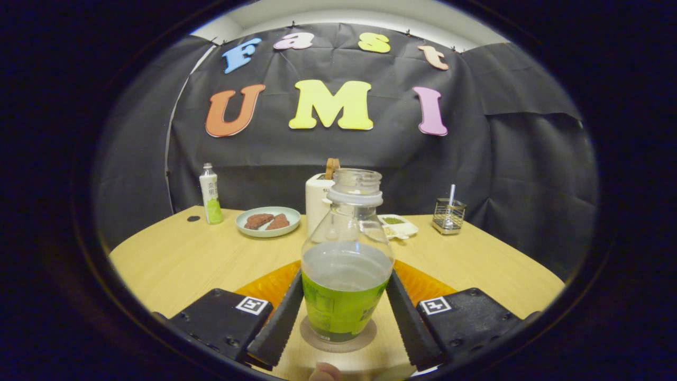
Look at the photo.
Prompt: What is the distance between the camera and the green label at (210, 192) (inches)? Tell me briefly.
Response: Looks like 15.7 in.

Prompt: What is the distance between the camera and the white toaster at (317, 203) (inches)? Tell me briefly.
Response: Looks like 14.0 in.

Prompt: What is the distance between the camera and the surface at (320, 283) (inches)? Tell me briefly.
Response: Looks like 3.6 in.

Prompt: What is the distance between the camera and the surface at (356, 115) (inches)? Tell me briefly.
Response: Looks like 24.5 in.

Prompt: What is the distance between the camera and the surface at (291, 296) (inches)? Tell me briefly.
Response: Looks like 3.5 in.

